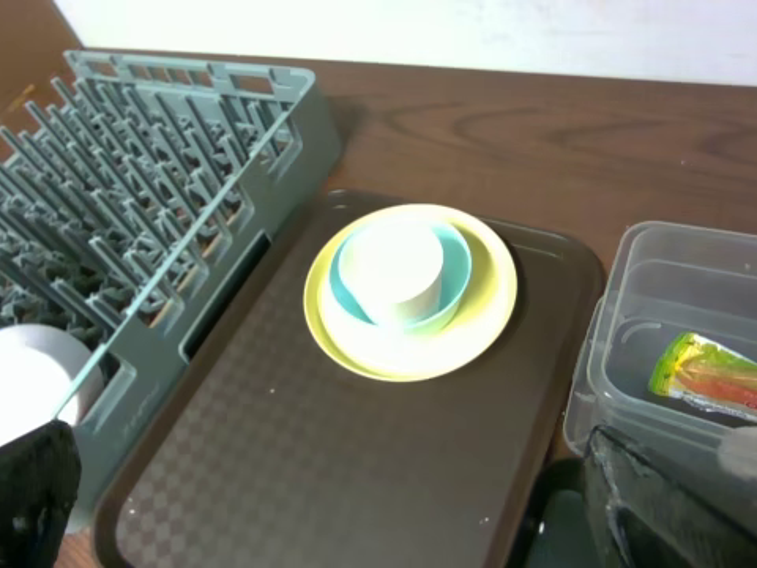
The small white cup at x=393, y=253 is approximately 2.9 inches in width.
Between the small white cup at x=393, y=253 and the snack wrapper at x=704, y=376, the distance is 8.7 inches.
